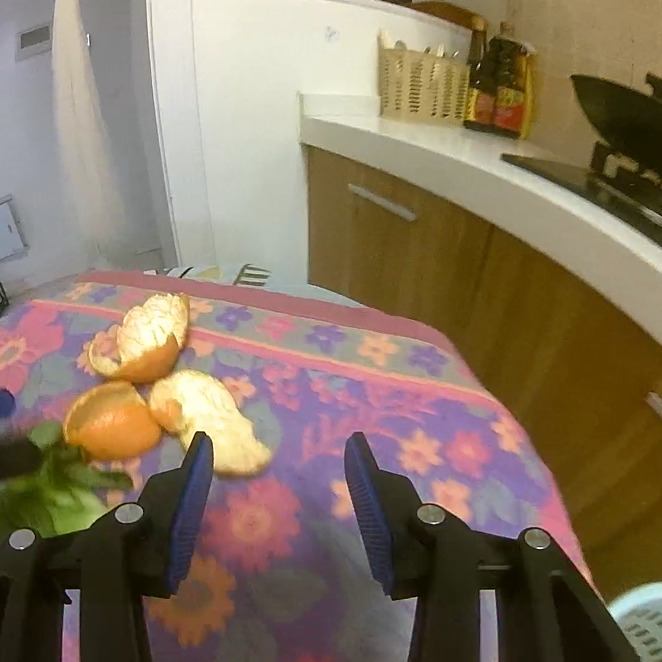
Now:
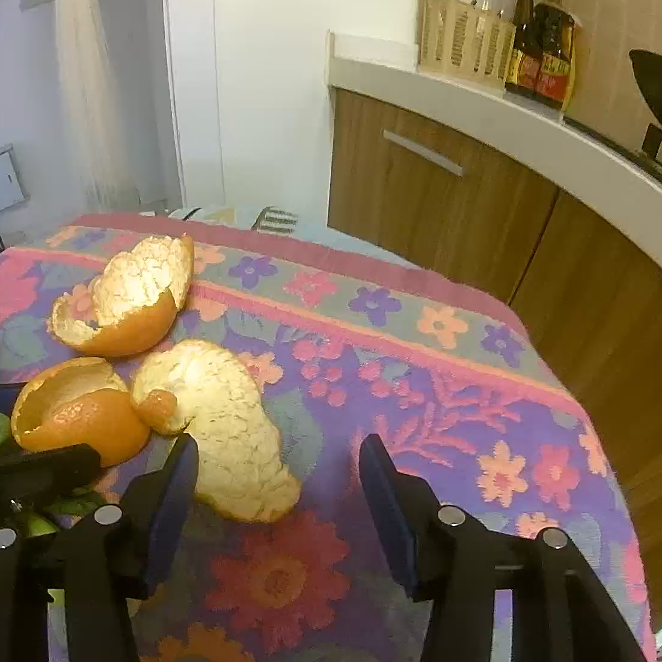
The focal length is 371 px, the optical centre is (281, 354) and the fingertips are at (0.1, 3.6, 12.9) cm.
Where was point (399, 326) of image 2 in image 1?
[343, 351]
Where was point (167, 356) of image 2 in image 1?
[171, 381]
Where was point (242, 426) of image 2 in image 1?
[225, 424]
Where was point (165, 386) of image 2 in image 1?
[172, 400]
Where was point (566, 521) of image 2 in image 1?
[477, 487]
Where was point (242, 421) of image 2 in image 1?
[225, 420]
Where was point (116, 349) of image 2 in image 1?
[137, 377]
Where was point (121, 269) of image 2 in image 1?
[135, 319]
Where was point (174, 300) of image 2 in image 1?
[177, 342]
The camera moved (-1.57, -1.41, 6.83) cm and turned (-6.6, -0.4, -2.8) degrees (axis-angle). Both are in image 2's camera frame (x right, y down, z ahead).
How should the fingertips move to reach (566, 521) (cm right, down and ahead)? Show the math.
Match in image 1: (477, 487)
Lens distortion: too large to triangulate
Estimated depth ≈ 11.0 cm
Right of the camera ≈ 12.0 cm
Down from the camera ≈ 7.1 cm
From the fingertips = (right, down, depth) - fingertips = (12.0, 7.1, 11.0) - (0.1, 3.6, 12.9) = (11.9, 3.5, -1.9) cm
Is that point where the fingertips would close? no
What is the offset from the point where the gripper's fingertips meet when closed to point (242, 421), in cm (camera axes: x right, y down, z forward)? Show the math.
Match in image 1: (225, 420)
Lens distortion: small
Without the rotation = (225, 420) rotated by (6.6, 0.4, 2.8) degrees = (226, 374)
Parallax in y = 374 - 421 = -47 px
Pixels from centre = 374 - 354 = 20 px
Depth = (focal length × move down - pixels from centre × move ahead) / parallax = (371 × (-1.41) - 20 × 6.83) / (-47) = (-523.11 - 136.6) / (-47) = -659.71 / (-47) = 14.0 cm
Right of the camera = (x - centre x) × depth / focal length = (242 - 281) × 14.0 / 371 = -1.5 cm
Down from the camera = (y - centre y) × depth / focal length = (421 - 354) × 14.0 / 371 = 2.5 cm
From the fingertips = (right, down, depth) - fingertips = (-1.5, 2.5, 14.0) - (0.1, 3.6, 12.9) = (-1.6, -1.1, 1.1) cm
Is that point where the fingertips would close? maybe
